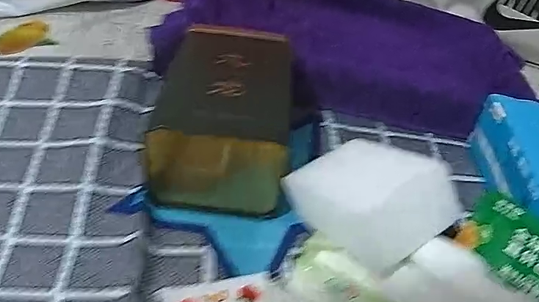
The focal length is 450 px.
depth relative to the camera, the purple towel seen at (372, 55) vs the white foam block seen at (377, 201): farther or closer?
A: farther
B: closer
A
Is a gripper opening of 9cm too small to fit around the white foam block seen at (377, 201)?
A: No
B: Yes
A
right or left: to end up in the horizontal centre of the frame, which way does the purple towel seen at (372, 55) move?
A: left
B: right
A
